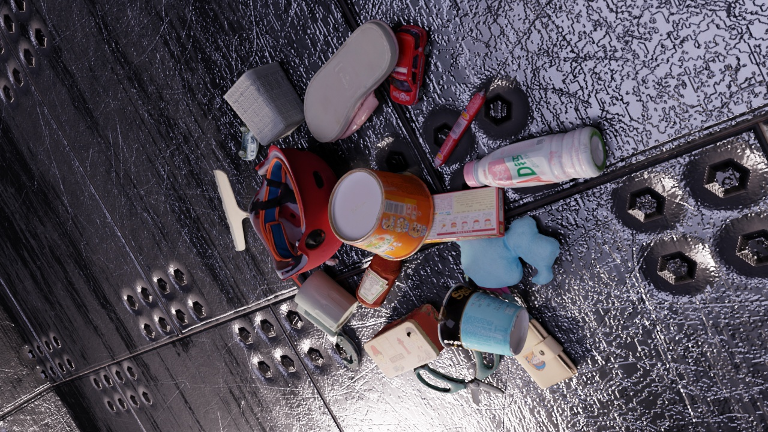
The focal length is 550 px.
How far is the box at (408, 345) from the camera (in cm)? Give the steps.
Endpoints: (366, 351), (438, 311)
Actual span ≈ 15.6 cm
Apparent span = √((438 − 366)² + (351 − 311)²) = 82 px
Distance from the camera = focal length × actual span ÷ apparent span = 550 × 15.6 ÷ 82 = 104.6 cm
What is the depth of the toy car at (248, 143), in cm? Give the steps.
Endpoints: (246, 126), (243, 160)
Actual span ≈ 6.7 cm
Apparent span = √((246 − 243)² + (160 − 126)²) = 34 px
Distance from the camera = focal length × actual span ÷ apparent span = 550 × 6.7 ÷ 34 = 108.4 cm
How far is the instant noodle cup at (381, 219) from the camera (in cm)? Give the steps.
Endpoints: (328, 214), (434, 214)
Actual span ≈ 17.3 cm
Apparent span = 434 − 328 = 106 px
Distance from the camera = focal length × actual span ÷ apparent span = 550 × 17.3 ÷ 106 = 89.8 cm
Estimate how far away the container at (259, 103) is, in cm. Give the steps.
Endpoints: (244, 72), (291, 131)
Actual span ≈ 13.6 cm
Apparent span = √((291 − 244)² + (131 − 72)²) = 75 px
Distance from the camera = focal length × actual span ÷ apparent span = 550 × 13.6 ÷ 75 = 99.7 cm
